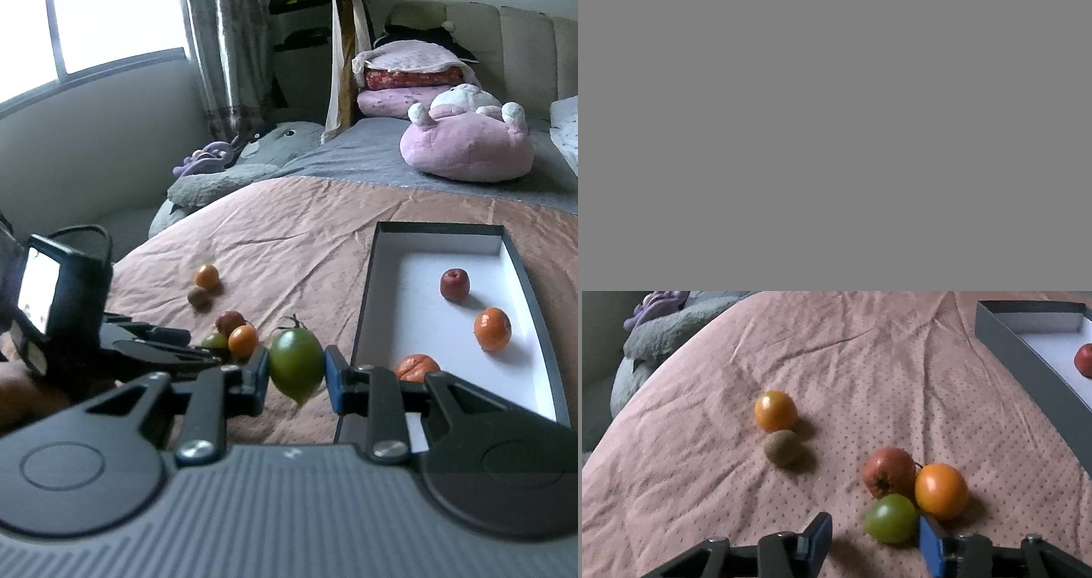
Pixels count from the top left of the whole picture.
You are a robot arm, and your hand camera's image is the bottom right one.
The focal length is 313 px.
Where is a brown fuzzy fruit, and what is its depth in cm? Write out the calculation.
Pixel: (782, 446)
Edge pixels: (770, 433), (794, 462)
Size in the image = √((794 − 770)² + (462 − 433)²) = 38 px
Actual size ≈ 2.6 cm
Distance = focal length × actual size / size in the image = 313 × 2.6 / 38 = 21.4 cm
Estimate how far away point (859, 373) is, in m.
0.28
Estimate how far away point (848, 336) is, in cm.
33.1
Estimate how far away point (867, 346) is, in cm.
31.5
